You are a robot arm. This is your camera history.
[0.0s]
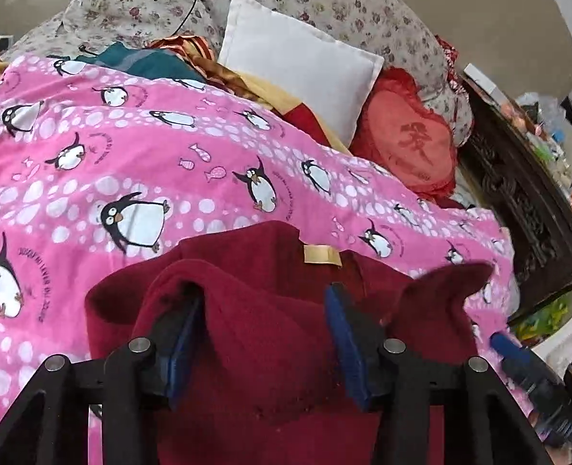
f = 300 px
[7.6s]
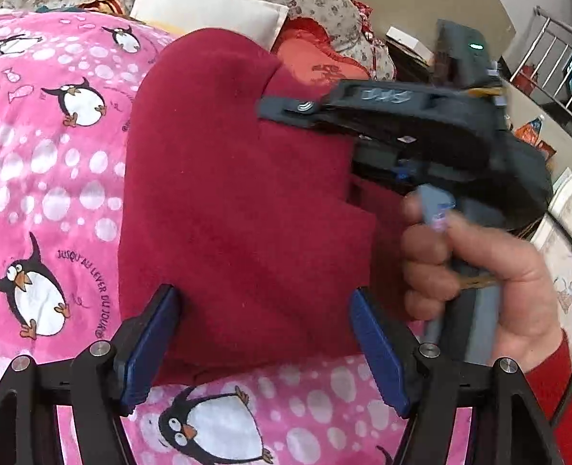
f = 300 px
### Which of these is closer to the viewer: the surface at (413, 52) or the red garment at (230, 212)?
The red garment at (230, 212).

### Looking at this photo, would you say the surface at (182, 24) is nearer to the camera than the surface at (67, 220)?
No.

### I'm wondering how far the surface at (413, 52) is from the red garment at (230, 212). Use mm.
Approximately 1434mm.

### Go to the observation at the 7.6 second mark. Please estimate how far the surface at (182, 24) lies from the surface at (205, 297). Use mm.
Approximately 667mm.

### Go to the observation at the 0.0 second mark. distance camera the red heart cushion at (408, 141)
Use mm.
Approximately 750mm.

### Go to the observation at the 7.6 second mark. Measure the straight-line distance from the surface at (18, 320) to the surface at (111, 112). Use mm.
Approximately 146mm.

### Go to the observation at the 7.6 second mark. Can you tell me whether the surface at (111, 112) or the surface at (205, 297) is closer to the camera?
The surface at (205, 297).

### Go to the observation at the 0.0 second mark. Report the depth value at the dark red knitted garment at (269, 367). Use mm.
Approximately 101mm.

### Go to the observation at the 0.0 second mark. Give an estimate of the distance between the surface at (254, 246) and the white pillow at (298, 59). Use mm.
Approximately 534mm.

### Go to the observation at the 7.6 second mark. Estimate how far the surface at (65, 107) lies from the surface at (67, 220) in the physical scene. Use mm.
Approximately 79mm.

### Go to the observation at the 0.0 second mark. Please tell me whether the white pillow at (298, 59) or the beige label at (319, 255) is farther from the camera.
The white pillow.

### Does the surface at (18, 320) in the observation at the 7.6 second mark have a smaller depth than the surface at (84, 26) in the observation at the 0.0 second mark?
Yes.

